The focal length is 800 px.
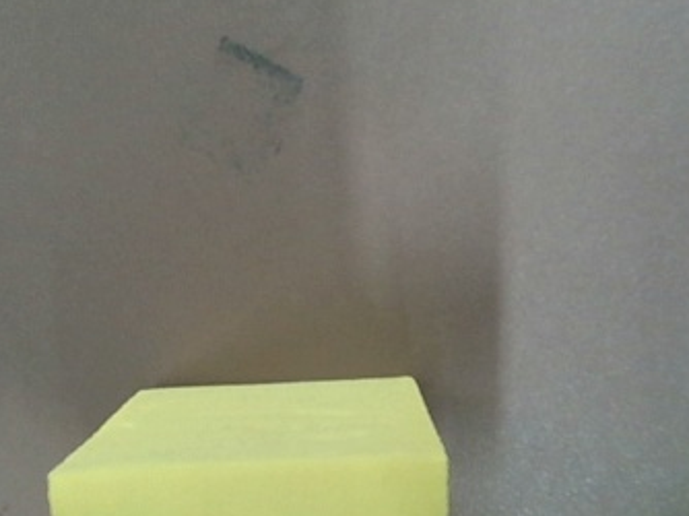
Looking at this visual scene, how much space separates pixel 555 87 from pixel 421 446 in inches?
3.35

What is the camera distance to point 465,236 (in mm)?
173

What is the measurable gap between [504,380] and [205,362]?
0.067m

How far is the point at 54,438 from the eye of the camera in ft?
0.600

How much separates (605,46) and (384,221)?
58mm

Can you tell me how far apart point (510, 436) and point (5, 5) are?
0.478 ft

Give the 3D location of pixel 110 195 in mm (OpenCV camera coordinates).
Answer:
(-52, -14, 176)

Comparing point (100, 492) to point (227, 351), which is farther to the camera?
point (227, 351)

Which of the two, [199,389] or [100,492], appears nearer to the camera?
[100,492]

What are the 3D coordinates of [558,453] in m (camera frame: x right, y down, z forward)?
(0.047, 0.043, 0.177)

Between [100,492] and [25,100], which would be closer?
[100,492]

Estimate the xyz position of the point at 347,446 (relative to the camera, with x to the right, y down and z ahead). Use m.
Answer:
(0.000, 0.030, 0.125)

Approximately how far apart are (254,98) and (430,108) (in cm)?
3.7

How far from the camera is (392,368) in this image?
0.581ft

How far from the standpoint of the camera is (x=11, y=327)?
7.10 inches

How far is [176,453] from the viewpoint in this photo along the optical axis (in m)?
0.124

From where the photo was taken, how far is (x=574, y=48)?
0.168 meters

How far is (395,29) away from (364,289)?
2.18 inches

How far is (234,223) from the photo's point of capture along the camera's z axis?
0.575 ft

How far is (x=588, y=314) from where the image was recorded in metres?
0.174

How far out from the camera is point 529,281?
0.569ft
